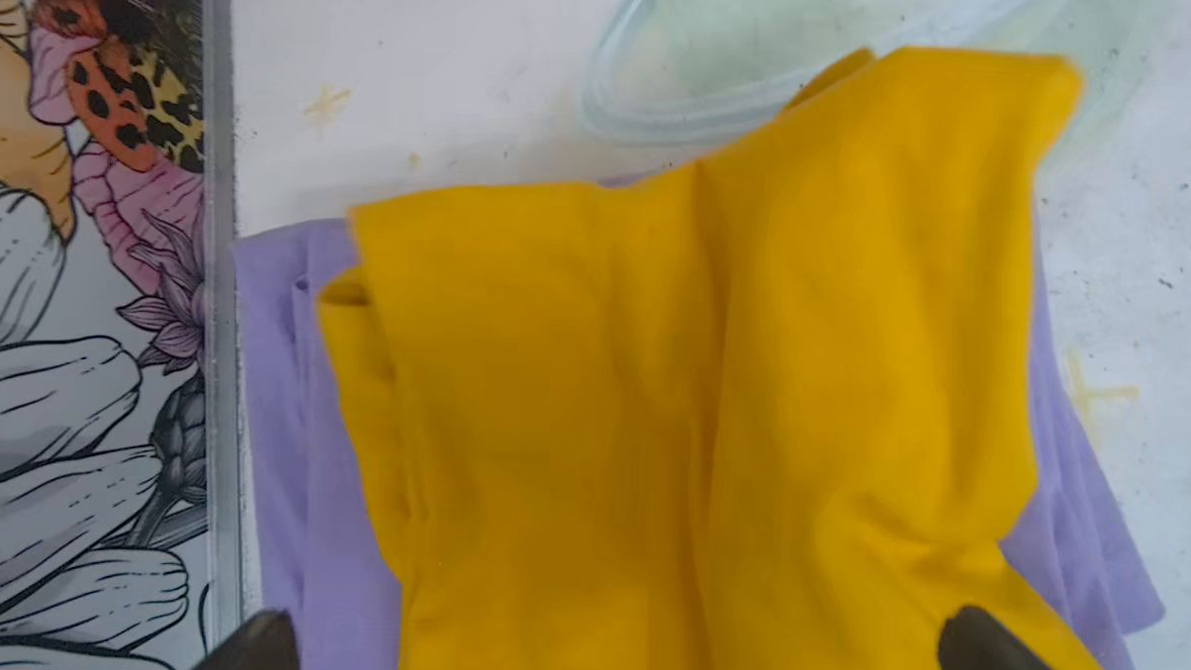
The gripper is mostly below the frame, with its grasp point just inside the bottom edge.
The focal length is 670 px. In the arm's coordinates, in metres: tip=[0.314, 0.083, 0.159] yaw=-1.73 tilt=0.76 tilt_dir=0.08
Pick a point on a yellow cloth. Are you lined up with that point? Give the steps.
Yellow cloth: at (687, 386)
Going straight down, the gripper lands at: (685, 572)
Offset right in the image ≈ 0.002 m
Offset up in the image ≈ 0.044 m
Image right, in the arm's axes = (cos(yaw), sin(yaw)) = (cos(-1.73), sin(-1.73)) = (-0.159, -0.987)
Image up, in the arm's axes = (-sin(yaw), cos(yaw)) = (0.987, -0.159)
Move = offset right * image right + offset up * image up = 0.002 * (-0.159, -0.987) + 0.044 * (0.987, -0.159) = (0.043, -0.009) m
Goal = tip + move = (0.314, 0.083) + (0.043, -0.009) = (0.357, 0.074) m
Distance to move = sqrt(0.043^2 + (-0.009)^2) = 0.044 m
Lined up (within 0.02 m)? 0.044 >= 0.02, so no
